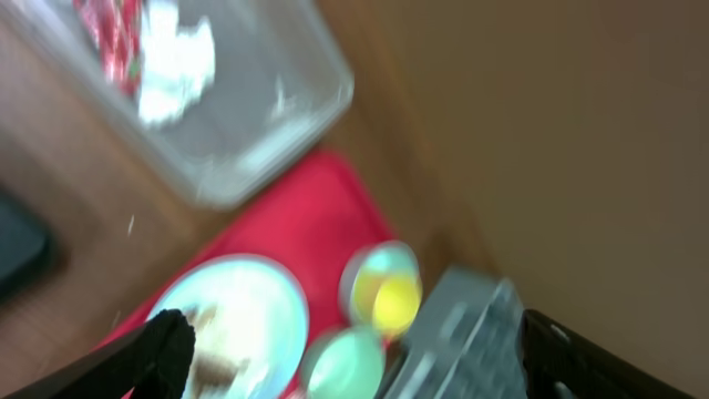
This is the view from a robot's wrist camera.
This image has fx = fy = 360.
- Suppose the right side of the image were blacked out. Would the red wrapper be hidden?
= no
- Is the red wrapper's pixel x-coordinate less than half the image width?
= yes
